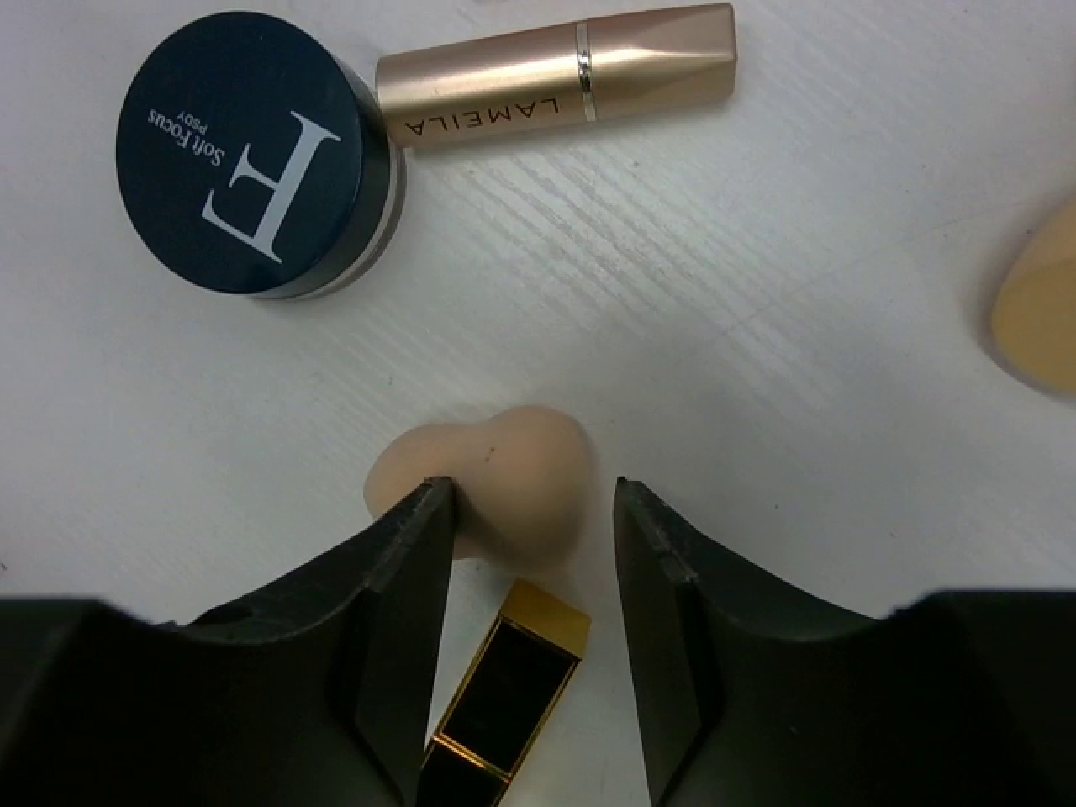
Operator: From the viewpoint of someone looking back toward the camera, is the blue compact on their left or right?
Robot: right
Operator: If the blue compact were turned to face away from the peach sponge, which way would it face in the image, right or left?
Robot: left
